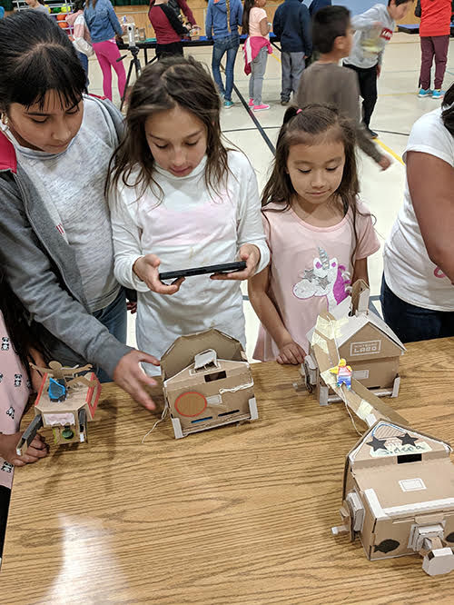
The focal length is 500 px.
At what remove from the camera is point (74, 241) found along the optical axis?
3.72ft

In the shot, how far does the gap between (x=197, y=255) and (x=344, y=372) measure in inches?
17.6

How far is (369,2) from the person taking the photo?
417cm

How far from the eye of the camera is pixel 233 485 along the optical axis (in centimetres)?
94

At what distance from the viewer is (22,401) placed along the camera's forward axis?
3.68 feet

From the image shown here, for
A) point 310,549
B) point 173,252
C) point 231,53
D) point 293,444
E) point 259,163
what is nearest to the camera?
point 310,549

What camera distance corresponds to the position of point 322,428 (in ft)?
3.43

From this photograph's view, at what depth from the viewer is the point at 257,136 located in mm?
5309

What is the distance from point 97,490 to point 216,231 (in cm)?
62

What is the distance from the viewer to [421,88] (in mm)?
6594

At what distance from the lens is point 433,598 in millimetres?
765

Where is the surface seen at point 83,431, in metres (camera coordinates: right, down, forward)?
(-0.29, 0.26, 1.01)

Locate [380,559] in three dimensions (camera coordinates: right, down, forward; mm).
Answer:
(249, 415, 812)

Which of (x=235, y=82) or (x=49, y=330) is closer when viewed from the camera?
(x=49, y=330)

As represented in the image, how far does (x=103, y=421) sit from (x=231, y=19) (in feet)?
21.9

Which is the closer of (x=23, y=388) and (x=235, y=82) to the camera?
(x=23, y=388)

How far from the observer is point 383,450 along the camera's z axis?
800mm

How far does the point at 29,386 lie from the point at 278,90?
6989mm

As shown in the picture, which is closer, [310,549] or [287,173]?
[310,549]

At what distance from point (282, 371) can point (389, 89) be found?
688cm

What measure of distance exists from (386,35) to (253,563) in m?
4.52

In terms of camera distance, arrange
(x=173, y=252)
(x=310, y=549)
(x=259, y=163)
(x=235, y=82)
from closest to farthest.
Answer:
(x=310, y=549) < (x=173, y=252) < (x=259, y=163) < (x=235, y=82)

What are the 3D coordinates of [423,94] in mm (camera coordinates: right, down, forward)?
(2566, -2720, 6559)
